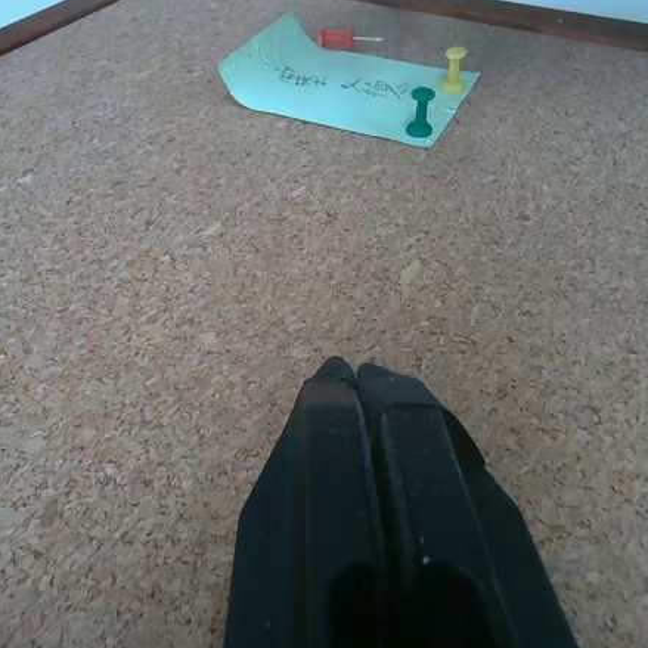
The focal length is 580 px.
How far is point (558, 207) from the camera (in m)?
0.143
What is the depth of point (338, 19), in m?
0.228
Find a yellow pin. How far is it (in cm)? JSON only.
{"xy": [455, 68], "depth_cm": 18.0}
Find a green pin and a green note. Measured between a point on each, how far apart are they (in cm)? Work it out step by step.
Green pin: at (421, 111), depth: about 16.5 cm
Green note: at (343, 83), depth: about 19.1 cm
Offset in the image plane: about 2.9 cm
Depth offset = 19.1 - 16.5 = 2.6 cm
Distance = sqrt(offset in the image plane^2 + depth offset^2) = sqrt(2.9^2 + 2.6^2) = 3.9 cm
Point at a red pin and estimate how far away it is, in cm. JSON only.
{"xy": [349, 40], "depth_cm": 21.3}
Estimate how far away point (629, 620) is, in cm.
8.1
